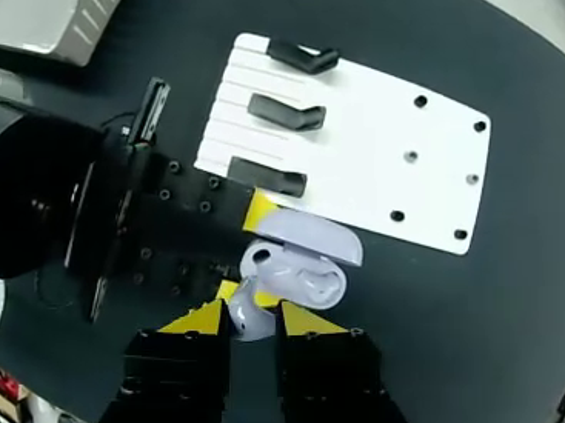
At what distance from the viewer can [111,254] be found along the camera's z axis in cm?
14.1

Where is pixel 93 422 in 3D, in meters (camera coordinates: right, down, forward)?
(-0.241, 0.293, 0.313)

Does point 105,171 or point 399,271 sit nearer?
point 105,171

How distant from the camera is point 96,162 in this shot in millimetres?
135

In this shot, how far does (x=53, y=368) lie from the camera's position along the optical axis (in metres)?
0.31

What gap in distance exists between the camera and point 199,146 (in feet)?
1.01

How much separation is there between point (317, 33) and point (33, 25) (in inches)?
15.22

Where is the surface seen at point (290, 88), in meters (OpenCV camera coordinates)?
(0.009, -0.120, 0.301)

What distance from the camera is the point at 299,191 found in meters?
0.27

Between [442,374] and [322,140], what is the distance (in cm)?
31.4

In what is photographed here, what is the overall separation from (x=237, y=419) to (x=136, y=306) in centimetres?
17.5

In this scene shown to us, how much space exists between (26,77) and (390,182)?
1.491 ft

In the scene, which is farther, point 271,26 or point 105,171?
point 271,26

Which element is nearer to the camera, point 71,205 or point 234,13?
point 71,205

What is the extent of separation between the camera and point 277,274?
0.477 feet

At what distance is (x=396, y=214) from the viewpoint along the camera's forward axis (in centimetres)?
30.6

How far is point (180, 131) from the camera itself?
12.03 inches
